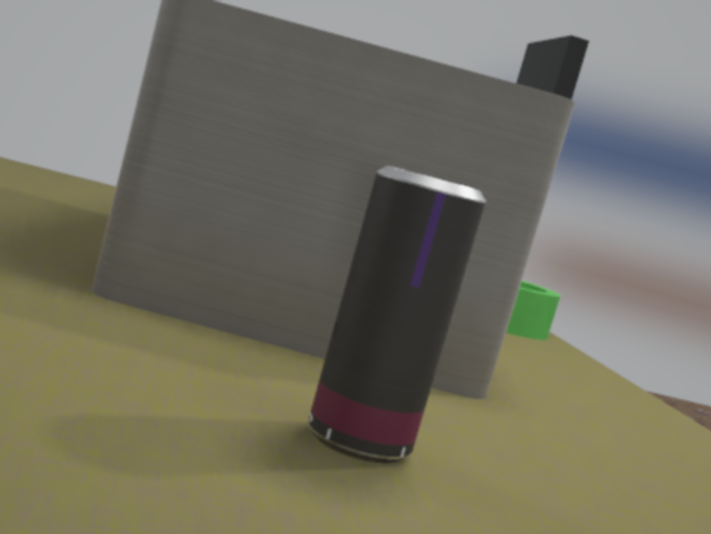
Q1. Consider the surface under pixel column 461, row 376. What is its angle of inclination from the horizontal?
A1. 90°

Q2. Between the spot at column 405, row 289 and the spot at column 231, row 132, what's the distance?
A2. 22.6cm

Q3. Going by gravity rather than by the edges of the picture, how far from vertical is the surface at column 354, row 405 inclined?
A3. 0°

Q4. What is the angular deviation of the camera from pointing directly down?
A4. 83°

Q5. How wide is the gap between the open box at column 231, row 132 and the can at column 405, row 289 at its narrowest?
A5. 13.5cm

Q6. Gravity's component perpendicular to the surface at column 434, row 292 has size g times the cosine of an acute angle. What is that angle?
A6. 90°

